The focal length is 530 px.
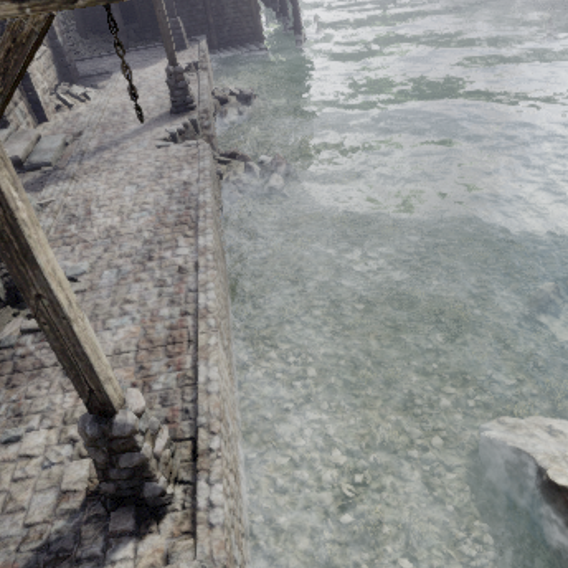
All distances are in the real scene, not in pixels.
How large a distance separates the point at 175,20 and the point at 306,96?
22.9 feet

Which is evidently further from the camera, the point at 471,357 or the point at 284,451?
the point at 471,357

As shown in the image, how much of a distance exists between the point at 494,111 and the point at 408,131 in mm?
3462

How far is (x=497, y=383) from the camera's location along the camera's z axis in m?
9.01

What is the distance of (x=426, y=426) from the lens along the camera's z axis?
27.3 ft

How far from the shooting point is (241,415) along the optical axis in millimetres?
8779

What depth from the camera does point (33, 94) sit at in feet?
62.4

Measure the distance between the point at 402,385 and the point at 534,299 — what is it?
3483 millimetres

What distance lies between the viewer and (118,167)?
14775 millimetres

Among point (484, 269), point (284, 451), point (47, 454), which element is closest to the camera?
point (47, 454)

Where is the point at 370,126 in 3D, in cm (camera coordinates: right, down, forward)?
(322, -563, 2073)

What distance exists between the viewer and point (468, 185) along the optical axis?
15.7 metres

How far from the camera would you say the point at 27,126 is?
1840cm

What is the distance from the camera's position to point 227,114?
22361 millimetres

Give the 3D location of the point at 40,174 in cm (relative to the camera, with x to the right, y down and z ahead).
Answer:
(-667, -287, 1522)

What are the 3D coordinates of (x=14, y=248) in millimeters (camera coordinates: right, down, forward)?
(-2050, -237, 4128)

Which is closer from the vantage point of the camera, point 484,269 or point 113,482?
point 113,482

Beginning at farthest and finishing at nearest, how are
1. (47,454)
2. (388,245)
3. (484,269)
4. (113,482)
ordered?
(388,245) → (484,269) → (47,454) → (113,482)

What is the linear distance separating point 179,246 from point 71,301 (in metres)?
6.06

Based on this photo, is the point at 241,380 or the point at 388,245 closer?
the point at 241,380

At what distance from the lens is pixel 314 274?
12.4 metres

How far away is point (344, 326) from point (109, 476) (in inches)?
246

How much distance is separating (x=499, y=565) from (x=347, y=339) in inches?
197
